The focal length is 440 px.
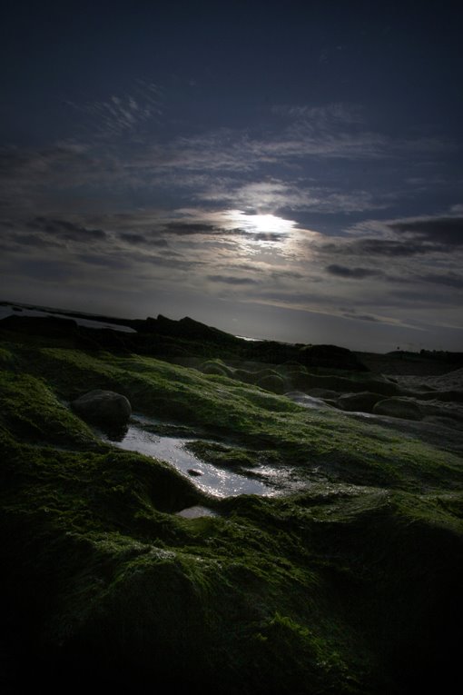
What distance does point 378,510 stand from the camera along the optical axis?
15.8ft

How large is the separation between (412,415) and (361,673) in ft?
42.0

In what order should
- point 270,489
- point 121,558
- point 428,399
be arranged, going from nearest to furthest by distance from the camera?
point 121,558, point 270,489, point 428,399

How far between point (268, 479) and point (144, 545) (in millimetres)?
3642

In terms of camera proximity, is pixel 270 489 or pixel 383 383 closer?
pixel 270 489

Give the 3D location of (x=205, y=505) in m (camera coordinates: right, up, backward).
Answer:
(-0.32, -1.92, -5.38)

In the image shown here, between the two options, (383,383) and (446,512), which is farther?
(383,383)

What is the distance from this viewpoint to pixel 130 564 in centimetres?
340

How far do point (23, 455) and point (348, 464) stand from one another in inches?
214

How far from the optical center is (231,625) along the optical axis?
3.23 metres

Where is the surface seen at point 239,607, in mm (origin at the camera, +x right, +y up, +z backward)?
(59, -1985, -3377)

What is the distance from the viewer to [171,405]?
404 inches

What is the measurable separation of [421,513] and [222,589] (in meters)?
2.50

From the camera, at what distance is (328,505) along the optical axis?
208 inches

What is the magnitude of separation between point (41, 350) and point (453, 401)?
1924 cm

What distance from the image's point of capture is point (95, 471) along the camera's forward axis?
196 inches

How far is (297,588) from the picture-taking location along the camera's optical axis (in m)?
3.81

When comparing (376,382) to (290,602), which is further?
(376,382)

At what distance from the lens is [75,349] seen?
1614 centimetres

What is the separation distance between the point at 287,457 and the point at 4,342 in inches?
342

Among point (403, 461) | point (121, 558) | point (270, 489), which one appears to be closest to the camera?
point (121, 558)

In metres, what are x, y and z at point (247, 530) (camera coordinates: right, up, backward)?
(0.16, -1.89, -4.58)

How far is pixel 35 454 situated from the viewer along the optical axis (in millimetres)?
5105
